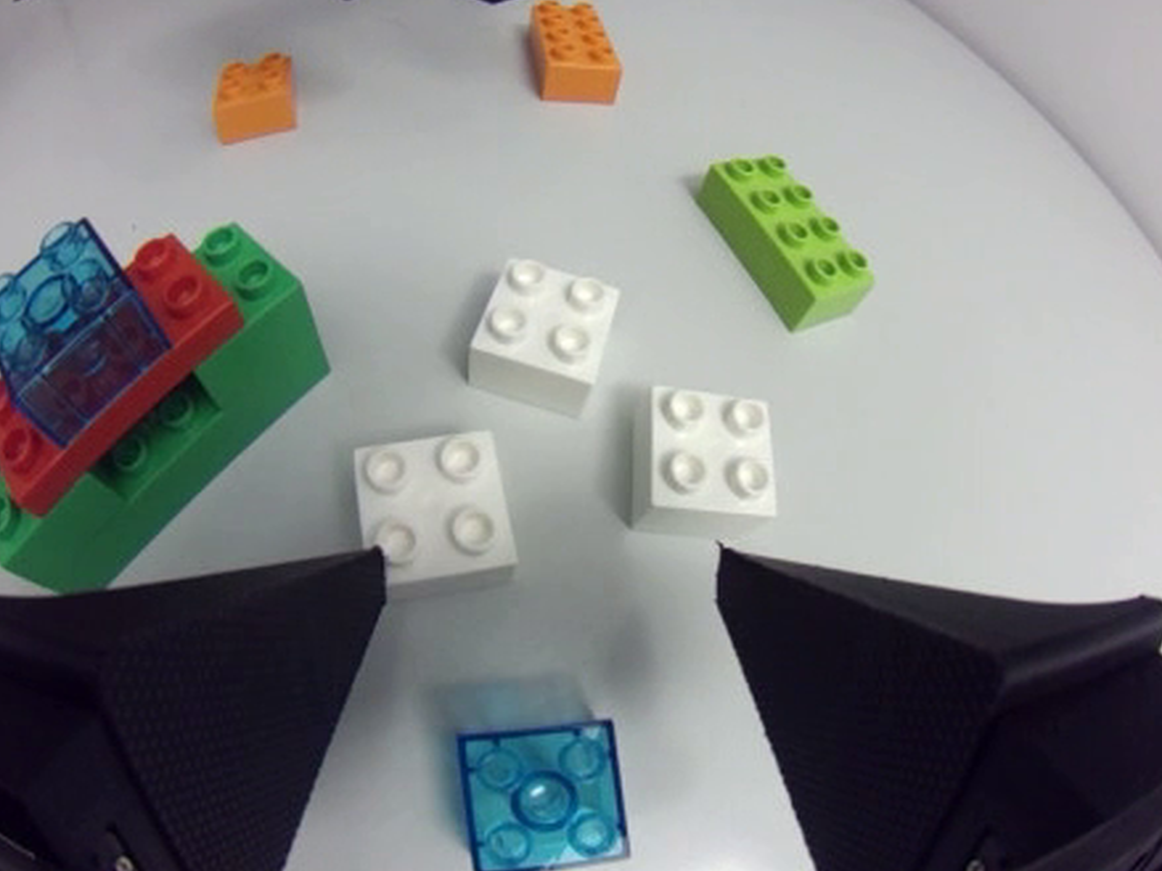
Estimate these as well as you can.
In a depth map where nearer surfaces are rendered brighter, which of the white brick located at column 538, row 345 or the orange brick located at column 578, row 70 would appear brighter?
A. the orange brick B. the white brick
B.
To crop the translucent blue brick located at column 538, row 774 out of the photo while keeping the orange brick located at column 578, row 70, which edge should you trim from: top or bottom?
A. top B. bottom
B.
With only the camera's flash as light, would the orange brick located at column 578, row 70 receive more flash light than the white brick located at column 538, row 345?
A. no B. yes
A.
